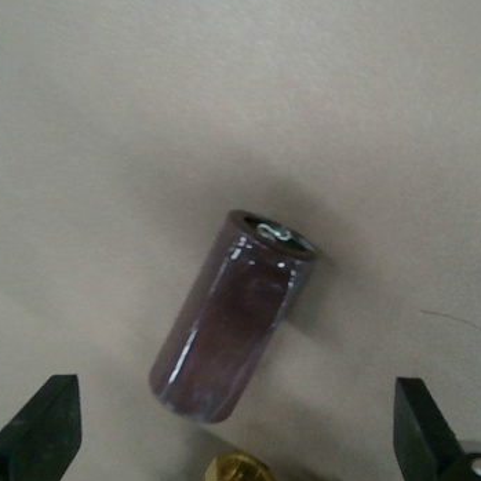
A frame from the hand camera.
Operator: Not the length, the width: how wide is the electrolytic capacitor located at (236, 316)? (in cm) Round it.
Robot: approximately 3 cm
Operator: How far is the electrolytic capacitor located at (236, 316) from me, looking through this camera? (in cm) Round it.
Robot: approximately 16 cm
